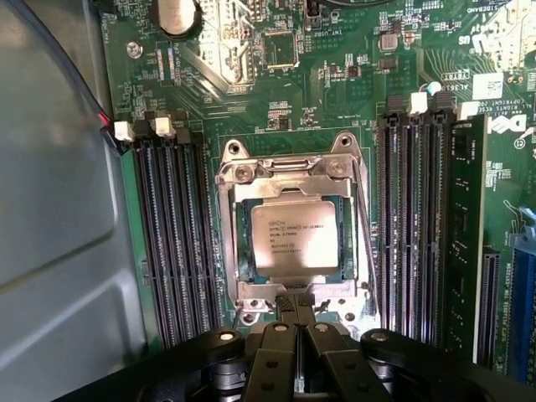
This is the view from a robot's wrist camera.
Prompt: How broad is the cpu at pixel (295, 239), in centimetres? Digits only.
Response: 4

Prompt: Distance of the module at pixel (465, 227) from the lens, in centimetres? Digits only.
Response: 15

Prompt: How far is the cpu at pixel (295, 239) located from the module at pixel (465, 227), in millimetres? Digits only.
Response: 77

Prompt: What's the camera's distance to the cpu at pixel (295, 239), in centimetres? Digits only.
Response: 17

